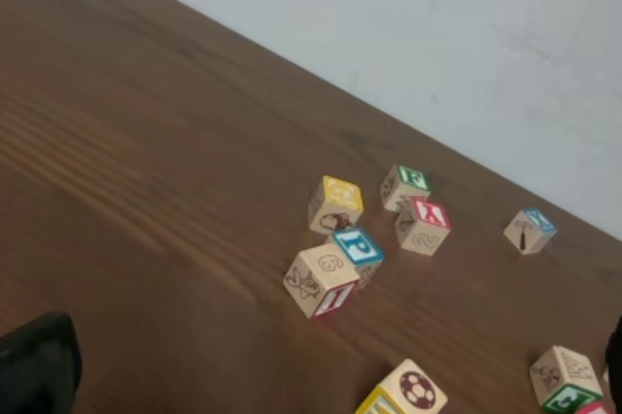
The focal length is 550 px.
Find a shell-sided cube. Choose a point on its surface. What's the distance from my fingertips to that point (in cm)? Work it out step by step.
Where the fingertips would meet: at (332, 344), depth ≈ 9.5 cm
Shell-sided cube: at (423, 223), depth ≈ 41.6 cm
Forward = object depth - fingertip depth = 41.6 - 9.5 = 32.1 cm
Right of the fingertips ≈ 6.6 cm
Down from the fingertips ≈ 2.1 cm
Total distance = √(forward² + right² + down²) = √(32.1² + 6.6² + 2.1²) = 32.8 cm
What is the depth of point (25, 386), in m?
0.083
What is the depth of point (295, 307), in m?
0.330
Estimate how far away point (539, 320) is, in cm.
43.1
